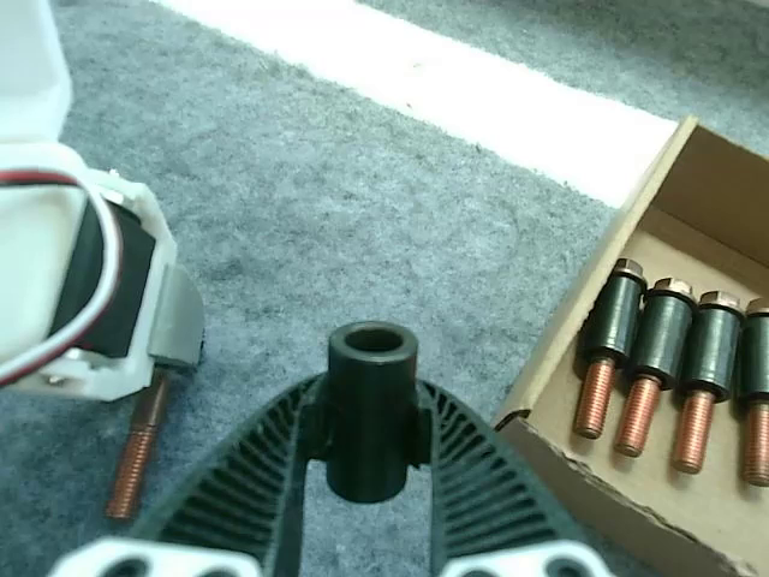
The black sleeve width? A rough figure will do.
about 2 cm
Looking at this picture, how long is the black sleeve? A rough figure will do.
about 4 cm
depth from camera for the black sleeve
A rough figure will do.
about 11 cm
